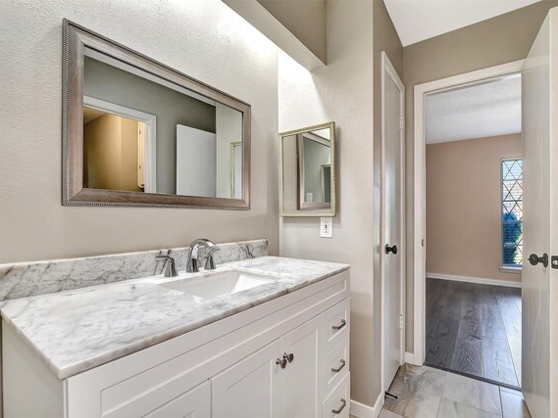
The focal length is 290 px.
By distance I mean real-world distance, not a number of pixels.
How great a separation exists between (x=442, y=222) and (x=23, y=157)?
18.4 ft

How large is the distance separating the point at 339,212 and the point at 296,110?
746 millimetres

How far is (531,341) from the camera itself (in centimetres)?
165

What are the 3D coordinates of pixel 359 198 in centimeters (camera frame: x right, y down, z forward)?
(46, -6, 167)

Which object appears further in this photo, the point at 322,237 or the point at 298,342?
the point at 322,237

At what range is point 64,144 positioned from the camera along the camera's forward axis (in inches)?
39.4

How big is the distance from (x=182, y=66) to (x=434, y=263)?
17.3 feet

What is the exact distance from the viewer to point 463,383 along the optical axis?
1.98 meters

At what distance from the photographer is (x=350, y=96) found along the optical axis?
5.63ft

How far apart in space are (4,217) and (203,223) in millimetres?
757

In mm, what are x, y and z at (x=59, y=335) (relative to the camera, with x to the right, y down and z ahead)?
(-475, 274, 625)

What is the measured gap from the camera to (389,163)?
194 cm

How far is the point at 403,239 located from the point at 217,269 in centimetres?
155

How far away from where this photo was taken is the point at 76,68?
3.37 ft

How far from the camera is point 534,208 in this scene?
1.59 m

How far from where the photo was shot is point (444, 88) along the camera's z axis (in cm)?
220

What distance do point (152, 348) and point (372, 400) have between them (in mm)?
1517

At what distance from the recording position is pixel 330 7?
5.91 feet

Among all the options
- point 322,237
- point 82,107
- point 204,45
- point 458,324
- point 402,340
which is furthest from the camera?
point 458,324

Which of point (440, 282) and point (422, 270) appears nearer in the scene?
point (422, 270)

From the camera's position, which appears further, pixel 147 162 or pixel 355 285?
pixel 355 285

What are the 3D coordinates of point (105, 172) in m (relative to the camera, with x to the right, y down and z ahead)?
(-0.67, -0.14, 1.11)

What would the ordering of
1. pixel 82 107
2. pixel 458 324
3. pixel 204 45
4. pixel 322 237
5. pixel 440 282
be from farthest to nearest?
1. pixel 440 282
2. pixel 458 324
3. pixel 322 237
4. pixel 204 45
5. pixel 82 107
